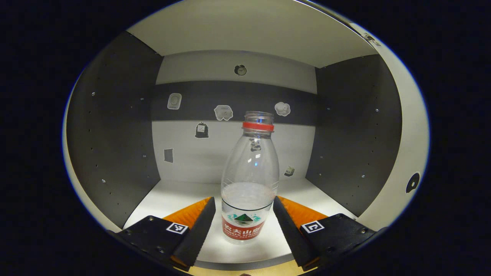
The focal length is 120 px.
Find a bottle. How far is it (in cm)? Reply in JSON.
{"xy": [251, 171], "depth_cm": 10.9}
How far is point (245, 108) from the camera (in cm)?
30.2
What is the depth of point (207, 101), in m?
0.282
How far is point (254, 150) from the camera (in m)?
0.111
